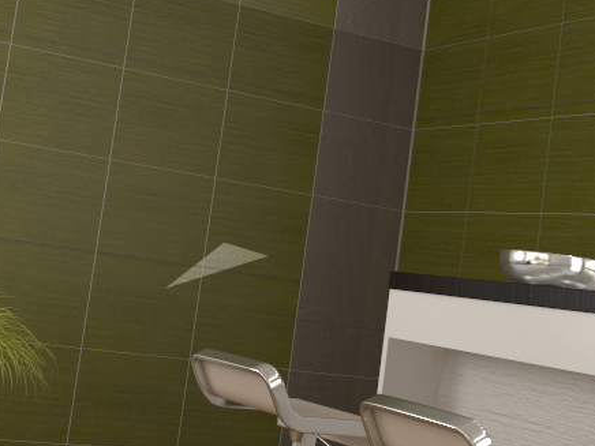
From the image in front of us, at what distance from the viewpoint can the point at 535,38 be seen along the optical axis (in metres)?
5.37

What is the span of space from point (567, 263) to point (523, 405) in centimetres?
41

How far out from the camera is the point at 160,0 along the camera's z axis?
17.9 feet

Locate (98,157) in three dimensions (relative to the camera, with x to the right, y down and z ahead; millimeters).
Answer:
(-880, -290, 5326)

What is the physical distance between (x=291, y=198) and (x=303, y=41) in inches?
30.0

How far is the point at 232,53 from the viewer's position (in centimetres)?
563

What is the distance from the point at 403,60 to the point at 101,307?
198 cm

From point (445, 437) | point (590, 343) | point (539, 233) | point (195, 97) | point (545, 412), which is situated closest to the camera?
point (445, 437)

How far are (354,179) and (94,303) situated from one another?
1.44 metres

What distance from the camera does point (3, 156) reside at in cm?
512

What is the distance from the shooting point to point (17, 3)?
513 cm

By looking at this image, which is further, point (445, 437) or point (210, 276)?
point (210, 276)

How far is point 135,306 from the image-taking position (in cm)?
542

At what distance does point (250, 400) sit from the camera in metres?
3.09

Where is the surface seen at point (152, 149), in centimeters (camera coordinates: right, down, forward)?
(-66, -33, 545)

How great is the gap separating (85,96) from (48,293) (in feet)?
2.88

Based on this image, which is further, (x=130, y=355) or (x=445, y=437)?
(x=130, y=355)

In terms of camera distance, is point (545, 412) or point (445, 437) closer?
point (445, 437)

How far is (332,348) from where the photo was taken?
5.91 metres

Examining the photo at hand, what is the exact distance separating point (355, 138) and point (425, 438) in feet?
12.1

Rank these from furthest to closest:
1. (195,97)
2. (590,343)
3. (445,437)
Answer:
(195,97), (590,343), (445,437)

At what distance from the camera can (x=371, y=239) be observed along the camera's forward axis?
6.01 metres

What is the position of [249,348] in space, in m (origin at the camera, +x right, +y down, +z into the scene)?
(-0.23, 0.58, 5.70)
